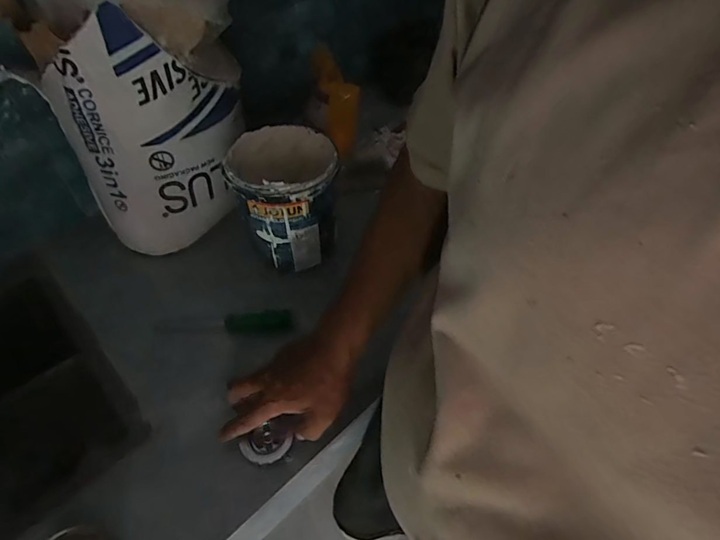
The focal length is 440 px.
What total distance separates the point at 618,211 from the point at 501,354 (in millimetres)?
93

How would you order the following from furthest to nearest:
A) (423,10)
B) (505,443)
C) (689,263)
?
(423,10) > (505,443) > (689,263)

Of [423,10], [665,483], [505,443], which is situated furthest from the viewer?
[423,10]

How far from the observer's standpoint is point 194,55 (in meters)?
0.533

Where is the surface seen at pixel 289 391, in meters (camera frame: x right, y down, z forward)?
(-0.074, 0.127, 0.458)

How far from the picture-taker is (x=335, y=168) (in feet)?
1.933

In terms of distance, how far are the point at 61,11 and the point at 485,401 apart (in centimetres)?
54.9

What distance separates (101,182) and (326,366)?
0.431 meters

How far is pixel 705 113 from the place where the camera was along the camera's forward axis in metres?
0.125

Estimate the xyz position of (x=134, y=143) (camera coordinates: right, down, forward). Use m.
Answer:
(-0.291, -0.163, 0.562)

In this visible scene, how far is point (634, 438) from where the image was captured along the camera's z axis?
161mm

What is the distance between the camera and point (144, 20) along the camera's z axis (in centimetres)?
47.5

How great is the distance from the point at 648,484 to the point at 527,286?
84 mm

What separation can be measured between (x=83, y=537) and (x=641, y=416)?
50.7cm

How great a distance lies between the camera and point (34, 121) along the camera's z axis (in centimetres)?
62.7

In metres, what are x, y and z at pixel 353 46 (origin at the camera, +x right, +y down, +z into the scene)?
(-0.014, -0.496, 0.968)

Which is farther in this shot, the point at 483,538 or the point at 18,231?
the point at 18,231

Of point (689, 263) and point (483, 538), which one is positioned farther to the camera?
point (483, 538)

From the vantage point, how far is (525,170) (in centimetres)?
17.1

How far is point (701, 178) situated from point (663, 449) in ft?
0.307

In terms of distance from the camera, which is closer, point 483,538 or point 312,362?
point 483,538

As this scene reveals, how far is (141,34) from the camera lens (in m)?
0.490

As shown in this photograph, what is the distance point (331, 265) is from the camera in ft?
2.112
